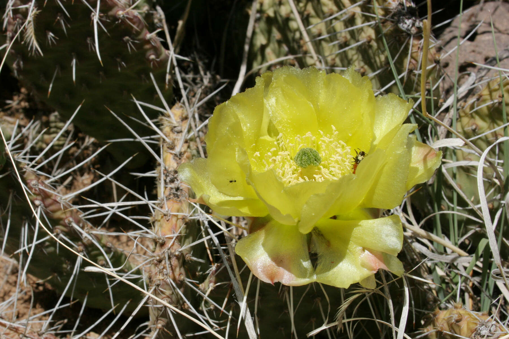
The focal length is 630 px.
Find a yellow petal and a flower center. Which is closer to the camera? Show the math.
Yellow petal: pixel (355, 249), depth: about 17.2 cm
Flower center: pixel (307, 157), depth: about 19.9 cm
Compare the depths: 17.2 < 19.9
Answer: yellow petal
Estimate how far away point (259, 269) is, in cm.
17.0
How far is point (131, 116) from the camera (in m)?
0.271
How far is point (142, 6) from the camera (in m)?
0.253
